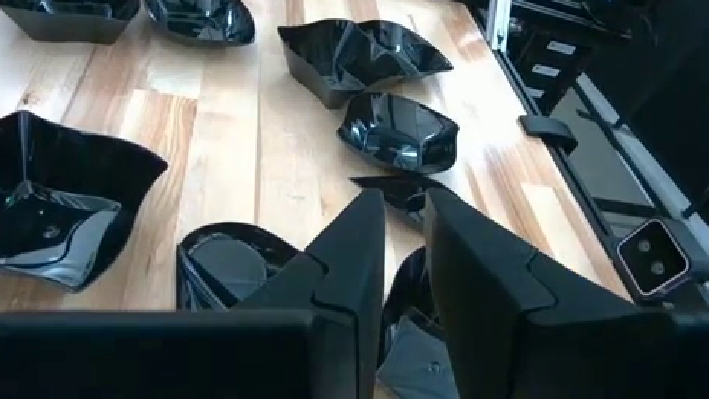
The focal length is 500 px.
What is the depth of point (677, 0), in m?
2.124
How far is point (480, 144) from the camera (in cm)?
44.2
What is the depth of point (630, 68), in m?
2.314
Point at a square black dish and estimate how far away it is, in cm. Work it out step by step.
Position in the image: (28, 208)
Edges: (2, 270), (45, 121)
Size in pixels = √((45 − 2)² + (270 − 121)²) = 155 px
Physical size ≈ 7.5 cm
Depth = focal length × physical size / size in pixels = 500 × 7.5 / 155 = 24.2 cm
